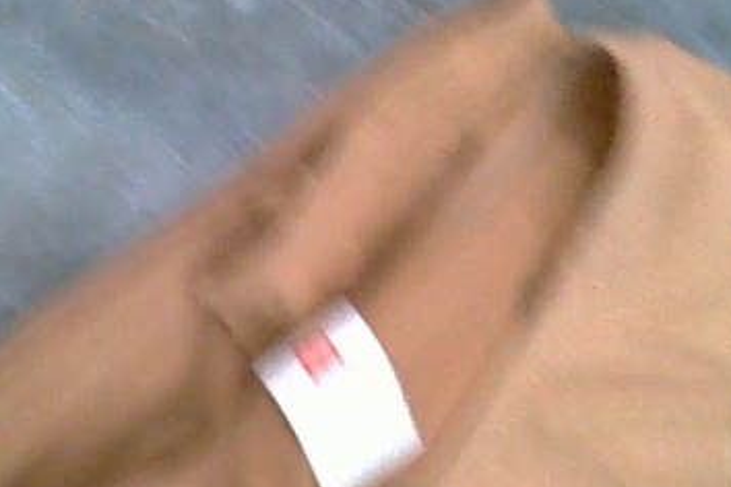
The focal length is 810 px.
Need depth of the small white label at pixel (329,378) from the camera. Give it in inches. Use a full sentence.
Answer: The range from the camera to the small white label at pixel (329,378) is 8.0 inches.
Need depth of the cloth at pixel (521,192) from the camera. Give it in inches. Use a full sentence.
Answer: The range from the camera to the cloth at pixel (521,192) is 8.7 inches.
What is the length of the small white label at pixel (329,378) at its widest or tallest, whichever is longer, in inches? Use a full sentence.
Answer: Physically, the small white label at pixel (329,378) is about 1.8 inches in length.
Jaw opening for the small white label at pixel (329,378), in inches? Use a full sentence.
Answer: The small white label at pixel (329,378) measures 1.1 inches across.
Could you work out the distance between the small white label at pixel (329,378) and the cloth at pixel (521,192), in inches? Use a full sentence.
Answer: The real-world distance between the small white label at pixel (329,378) and the cloth at pixel (521,192) is approximately 2.9 inches.
